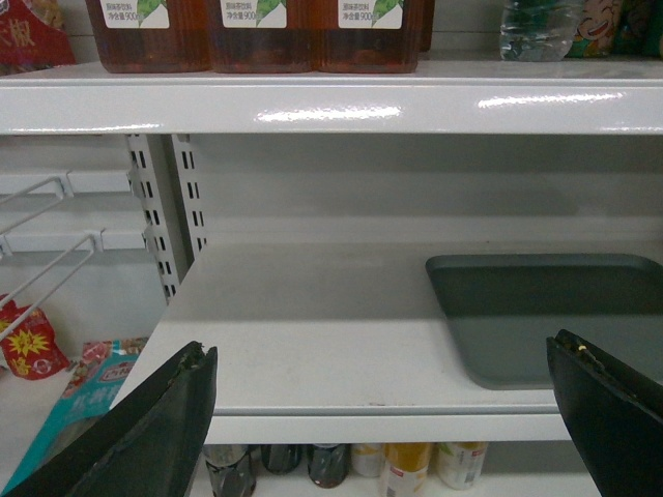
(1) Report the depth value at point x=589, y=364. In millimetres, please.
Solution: 86 millimetres
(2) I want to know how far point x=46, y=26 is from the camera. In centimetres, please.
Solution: 45.4 centimetres
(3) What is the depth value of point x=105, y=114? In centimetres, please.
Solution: 23.9 centimetres
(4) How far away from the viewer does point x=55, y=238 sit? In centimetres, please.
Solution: 64.0 centimetres
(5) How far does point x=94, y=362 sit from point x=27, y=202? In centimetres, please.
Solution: 29.2 centimetres
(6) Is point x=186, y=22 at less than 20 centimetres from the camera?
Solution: No
